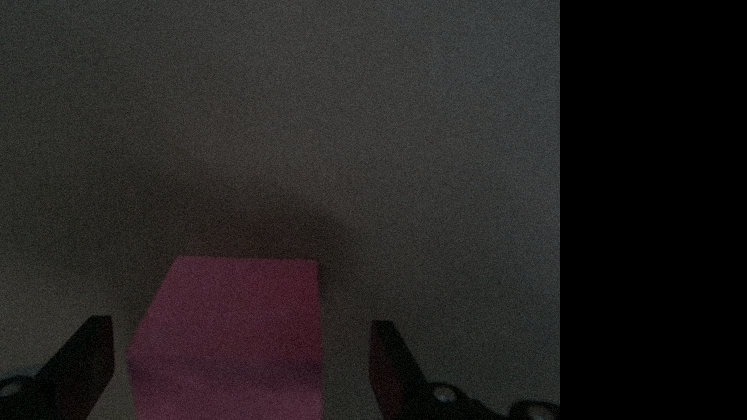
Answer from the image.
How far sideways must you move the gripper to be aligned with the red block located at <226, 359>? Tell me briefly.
From here, 0.2 centimeters to the left.
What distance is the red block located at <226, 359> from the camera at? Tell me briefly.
12.3 centimeters, roughly.
